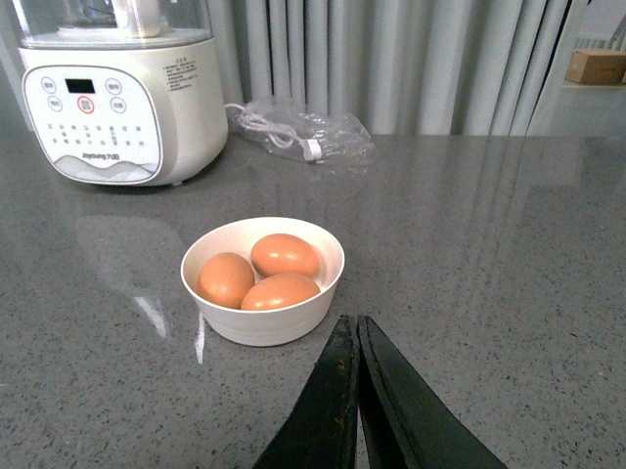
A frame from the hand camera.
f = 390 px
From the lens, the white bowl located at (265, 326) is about 9.8 inches away.
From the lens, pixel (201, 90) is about 18.2 inches away.
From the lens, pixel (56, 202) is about 18.3 inches away.
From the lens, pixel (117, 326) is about 11.3 inches away.
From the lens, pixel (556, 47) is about 23.9 inches away.
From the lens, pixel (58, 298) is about 12.4 inches away.
